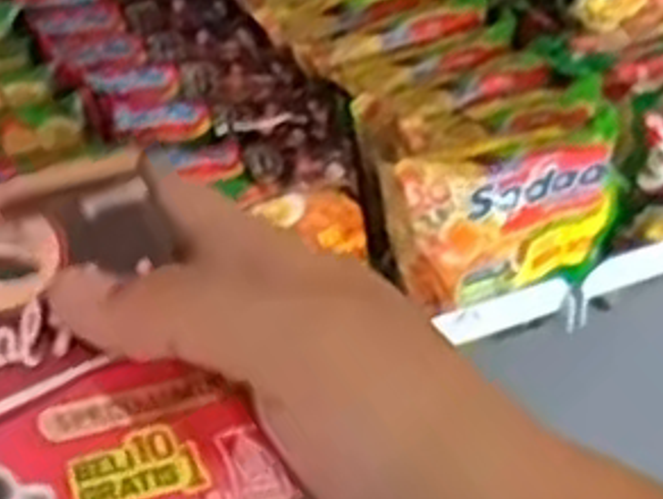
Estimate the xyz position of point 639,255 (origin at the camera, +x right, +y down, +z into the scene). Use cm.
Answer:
(18.2, 0.3, 82.0)

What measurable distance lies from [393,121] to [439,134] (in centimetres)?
2.8

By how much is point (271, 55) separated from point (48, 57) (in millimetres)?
134

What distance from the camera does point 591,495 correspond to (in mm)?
294

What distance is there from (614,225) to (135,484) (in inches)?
23.55

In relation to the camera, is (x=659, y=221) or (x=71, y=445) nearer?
(x=71, y=445)

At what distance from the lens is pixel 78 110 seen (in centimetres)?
76.0

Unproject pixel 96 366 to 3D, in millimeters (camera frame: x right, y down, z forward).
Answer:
(-48, 24, 274)

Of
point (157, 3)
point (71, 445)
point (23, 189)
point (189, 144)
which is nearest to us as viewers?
point (71, 445)

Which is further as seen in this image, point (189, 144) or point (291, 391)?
point (189, 144)

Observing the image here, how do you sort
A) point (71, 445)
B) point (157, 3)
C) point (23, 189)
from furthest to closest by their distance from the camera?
point (157, 3), point (23, 189), point (71, 445)

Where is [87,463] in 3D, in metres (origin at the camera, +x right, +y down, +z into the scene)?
(-0.047, 0.041, 0.258)

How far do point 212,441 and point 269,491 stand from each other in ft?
0.049

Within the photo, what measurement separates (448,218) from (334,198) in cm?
6.6

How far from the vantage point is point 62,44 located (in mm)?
811

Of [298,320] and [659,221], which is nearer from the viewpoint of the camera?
[298,320]

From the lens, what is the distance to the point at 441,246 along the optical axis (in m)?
0.735

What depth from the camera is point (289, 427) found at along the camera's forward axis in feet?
0.875

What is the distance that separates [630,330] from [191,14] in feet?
3.677

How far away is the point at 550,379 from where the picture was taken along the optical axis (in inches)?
73.46

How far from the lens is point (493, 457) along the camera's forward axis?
0.936ft

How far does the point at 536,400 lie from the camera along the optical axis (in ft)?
6.141

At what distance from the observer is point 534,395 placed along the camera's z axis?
1869 mm
